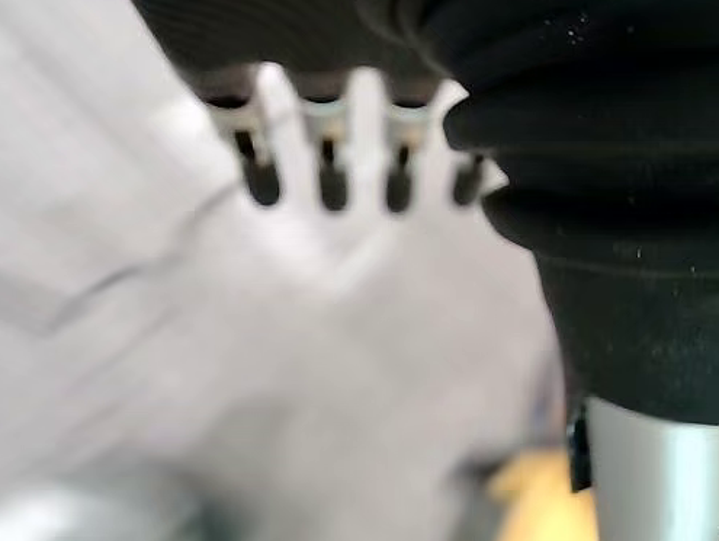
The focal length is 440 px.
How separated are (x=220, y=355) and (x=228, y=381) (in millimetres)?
37

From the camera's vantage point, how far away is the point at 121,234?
57.4 cm

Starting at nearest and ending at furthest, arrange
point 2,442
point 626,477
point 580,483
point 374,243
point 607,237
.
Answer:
point 607,237
point 626,477
point 580,483
point 2,442
point 374,243

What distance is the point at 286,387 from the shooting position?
0.601 meters

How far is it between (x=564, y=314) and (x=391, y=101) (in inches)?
2.76

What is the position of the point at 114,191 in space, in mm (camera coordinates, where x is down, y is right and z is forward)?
(-107, -332, 594)

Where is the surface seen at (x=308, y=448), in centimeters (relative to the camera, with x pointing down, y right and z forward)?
(23.9, -6.8, 57.7)

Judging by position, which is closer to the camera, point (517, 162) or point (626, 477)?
point (517, 162)

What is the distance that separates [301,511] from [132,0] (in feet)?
1.891

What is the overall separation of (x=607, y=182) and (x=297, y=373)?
591 millimetres

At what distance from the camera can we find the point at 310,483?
55.7 centimetres

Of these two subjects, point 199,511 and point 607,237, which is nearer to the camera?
point 607,237

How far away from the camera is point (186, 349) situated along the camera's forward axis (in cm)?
55.1

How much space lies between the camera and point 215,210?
0.670m

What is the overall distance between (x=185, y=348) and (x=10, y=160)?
311mm

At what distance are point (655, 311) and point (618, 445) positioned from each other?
0.173 feet

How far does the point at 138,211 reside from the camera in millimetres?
600

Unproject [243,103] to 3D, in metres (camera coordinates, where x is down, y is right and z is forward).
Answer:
(-0.040, -0.028, 0.108)

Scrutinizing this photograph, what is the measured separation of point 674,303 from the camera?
7.1 centimetres

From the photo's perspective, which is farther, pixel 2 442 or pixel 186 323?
pixel 186 323

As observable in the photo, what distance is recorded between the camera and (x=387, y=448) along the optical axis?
2.096 ft

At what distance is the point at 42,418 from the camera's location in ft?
1.445

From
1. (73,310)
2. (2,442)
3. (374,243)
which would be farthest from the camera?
(374,243)
